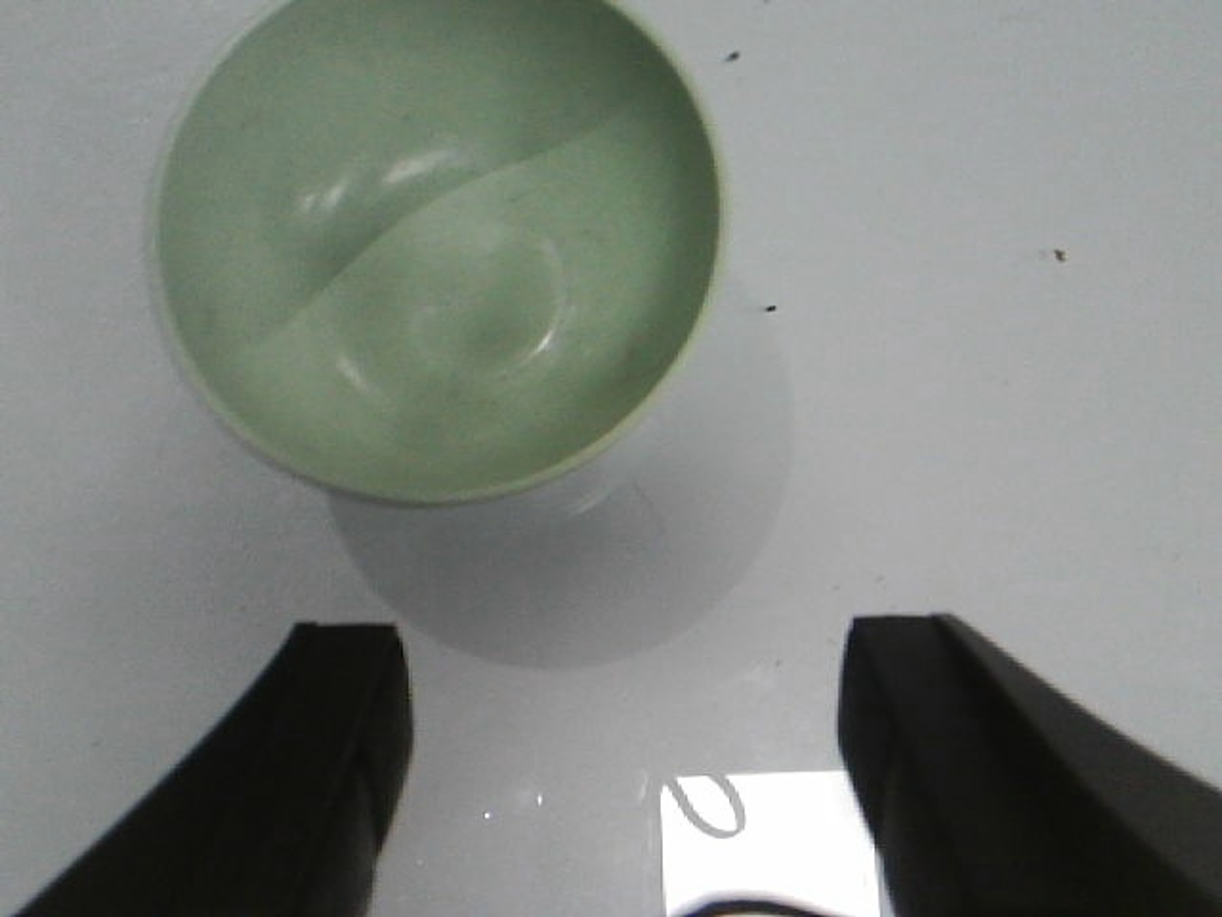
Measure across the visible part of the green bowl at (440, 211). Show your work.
True size ≈ 13.2 cm
Edge pixels: (157, 252), (716, 252)
Size in the image = 716 - 157 = 559 px
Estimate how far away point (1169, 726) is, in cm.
26.5
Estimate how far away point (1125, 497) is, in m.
0.277
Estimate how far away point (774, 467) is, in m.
0.275
